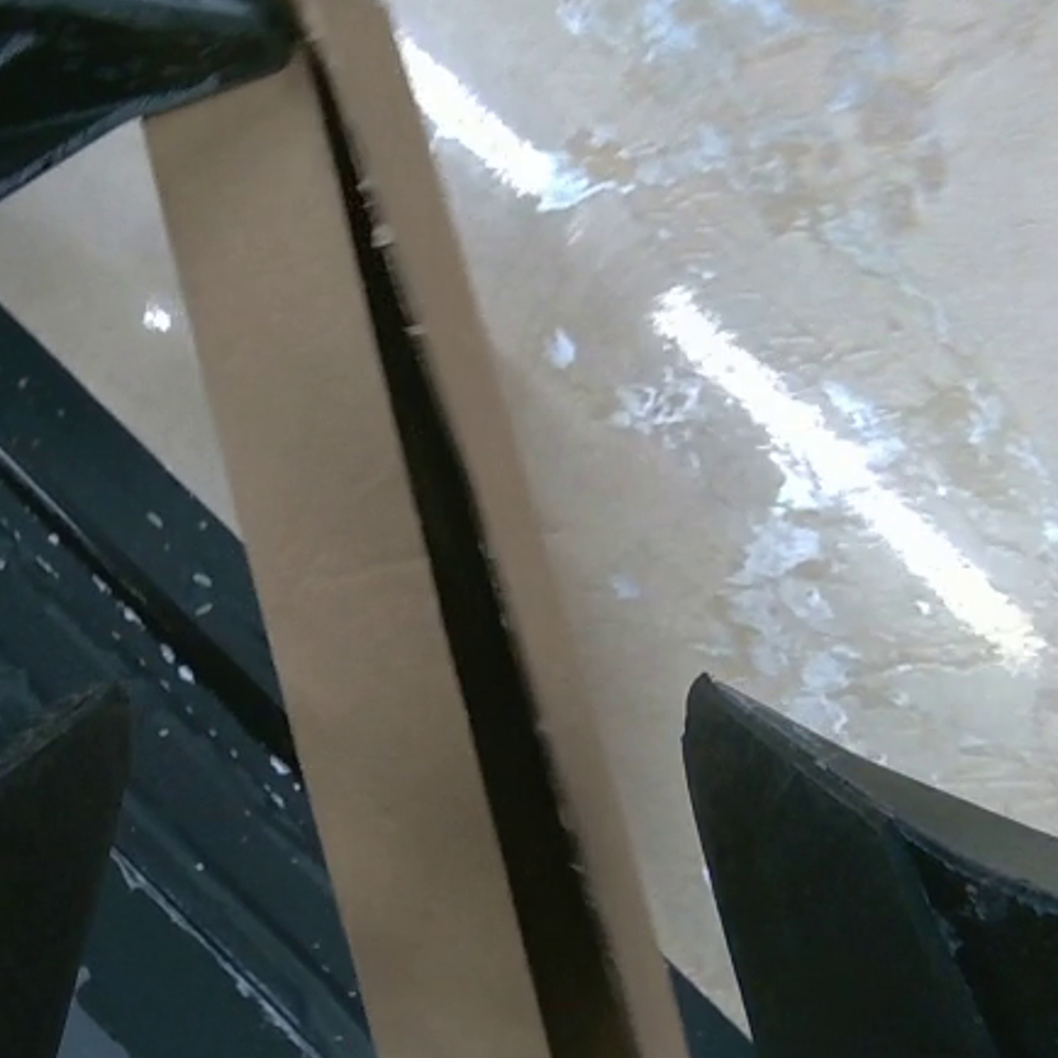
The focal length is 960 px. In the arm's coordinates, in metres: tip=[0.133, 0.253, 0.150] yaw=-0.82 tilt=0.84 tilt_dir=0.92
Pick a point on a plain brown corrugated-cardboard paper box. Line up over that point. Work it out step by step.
Plain brown corrugated-cardboard paper box: pixel (240, 159)
Where the gripper would land: (408, 691)
Gap right in the image: about -0.026 m
Gap up in the image: about 0.086 m
Image right, in the arm's axes = (cos(yaw), sin(yaw)) = (cos(-0.82), sin(-0.82)) = (0.682, -0.731)
Image up, in the arm's axes = (-sin(yaw), cos(yaw)) = (0.731, 0.682)
Move = gap right * image right + gap up * image up = -0.026 * (0.682, -0.731) + 0.086 * (0.731, 0.682) = (0.045, 0.078) m
Target = tip + move = (0.133, 0.253) + (0.045, 0.078) = (0.178, 0.331) m
Length of the move = sqrt(0.045^2 + 0.078^2) = 0.090 m
Lined up before moving (within 0.02 m)? 0.090 >= 0.02, so no
